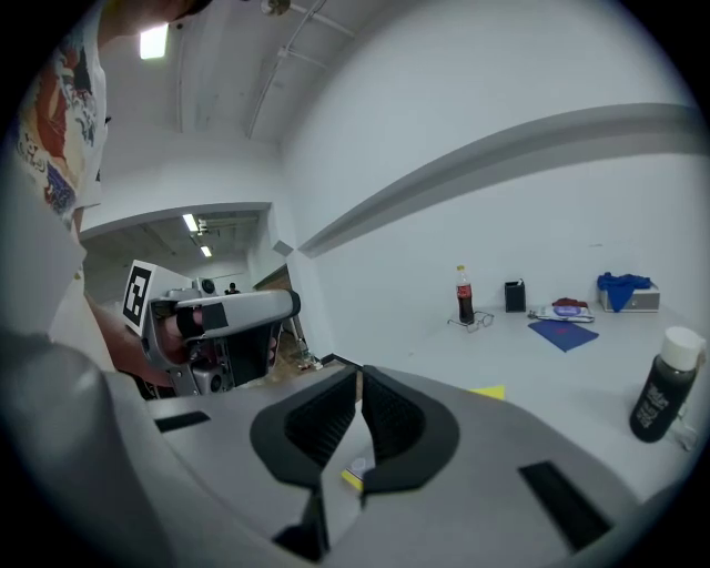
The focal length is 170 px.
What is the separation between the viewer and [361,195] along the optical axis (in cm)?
104.3

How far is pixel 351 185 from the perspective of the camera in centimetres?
109.3

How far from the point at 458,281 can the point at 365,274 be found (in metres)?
0.83

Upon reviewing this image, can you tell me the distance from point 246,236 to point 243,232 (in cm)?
41.7

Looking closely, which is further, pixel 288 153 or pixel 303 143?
pixel 288 153

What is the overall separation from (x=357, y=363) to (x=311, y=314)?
81.7 cm

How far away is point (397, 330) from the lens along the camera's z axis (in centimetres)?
125.4

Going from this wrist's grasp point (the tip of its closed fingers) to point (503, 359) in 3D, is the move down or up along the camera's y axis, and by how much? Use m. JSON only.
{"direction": "down", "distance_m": 0.163}

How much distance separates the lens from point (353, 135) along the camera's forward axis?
38.37 inches

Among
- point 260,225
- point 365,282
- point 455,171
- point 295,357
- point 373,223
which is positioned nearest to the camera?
point 455,171

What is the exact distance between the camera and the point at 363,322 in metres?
1.56

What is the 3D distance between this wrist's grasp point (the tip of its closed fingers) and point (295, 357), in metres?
2.76

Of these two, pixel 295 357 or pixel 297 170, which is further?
pixel 295 357

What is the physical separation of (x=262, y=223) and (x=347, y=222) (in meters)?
2.87

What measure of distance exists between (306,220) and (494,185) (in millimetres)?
1595

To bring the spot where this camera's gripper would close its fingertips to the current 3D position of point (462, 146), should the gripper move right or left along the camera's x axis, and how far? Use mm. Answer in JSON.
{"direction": "right", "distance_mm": 470}

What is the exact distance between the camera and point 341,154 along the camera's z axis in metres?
1.10

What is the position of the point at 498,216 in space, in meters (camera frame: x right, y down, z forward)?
(0.681, -0.319, 0.628)

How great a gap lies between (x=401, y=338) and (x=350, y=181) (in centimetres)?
124.2

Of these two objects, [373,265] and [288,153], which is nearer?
[373,265]

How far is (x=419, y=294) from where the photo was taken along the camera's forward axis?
1.06m

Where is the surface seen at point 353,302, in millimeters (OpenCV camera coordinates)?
(-29, 183, 1612)

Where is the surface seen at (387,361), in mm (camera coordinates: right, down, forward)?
(282, 698, 1411)

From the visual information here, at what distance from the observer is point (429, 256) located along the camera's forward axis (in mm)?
951

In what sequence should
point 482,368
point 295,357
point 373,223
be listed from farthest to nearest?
point 295,357 → point 373,223 → point 482,368

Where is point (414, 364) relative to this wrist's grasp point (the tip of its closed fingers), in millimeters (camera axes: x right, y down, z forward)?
(187, 199, 369)

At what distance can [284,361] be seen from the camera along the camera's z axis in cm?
238.9
